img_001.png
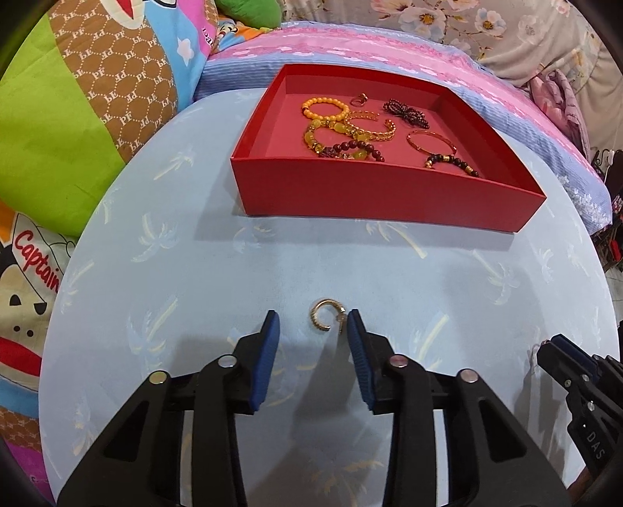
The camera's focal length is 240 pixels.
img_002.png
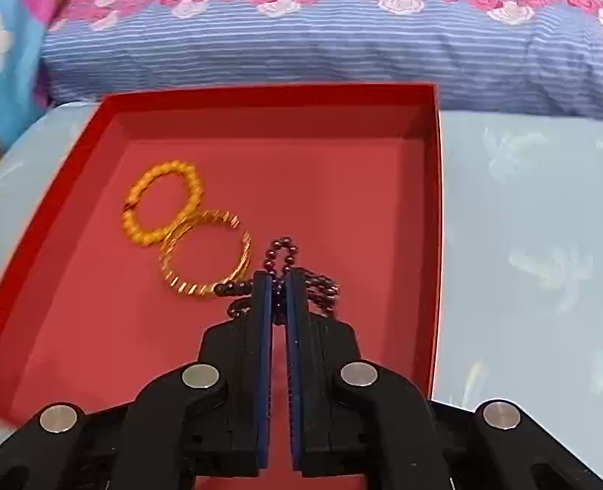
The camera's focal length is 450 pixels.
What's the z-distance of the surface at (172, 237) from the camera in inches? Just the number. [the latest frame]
11.1
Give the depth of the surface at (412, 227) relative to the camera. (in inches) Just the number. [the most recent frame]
10.2
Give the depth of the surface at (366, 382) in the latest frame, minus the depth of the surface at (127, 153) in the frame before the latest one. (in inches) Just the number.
-5.1
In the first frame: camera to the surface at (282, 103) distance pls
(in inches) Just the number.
10.3
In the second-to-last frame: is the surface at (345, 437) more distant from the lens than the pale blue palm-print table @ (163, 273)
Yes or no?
No
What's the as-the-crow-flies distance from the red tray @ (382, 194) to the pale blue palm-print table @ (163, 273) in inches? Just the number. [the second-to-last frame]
5.9
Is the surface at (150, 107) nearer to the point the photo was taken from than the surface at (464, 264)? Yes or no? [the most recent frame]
No
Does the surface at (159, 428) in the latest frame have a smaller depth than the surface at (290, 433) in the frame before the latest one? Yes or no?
Yes
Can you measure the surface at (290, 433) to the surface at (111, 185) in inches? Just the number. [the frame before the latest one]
10.8
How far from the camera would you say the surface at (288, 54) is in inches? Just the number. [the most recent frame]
13.5
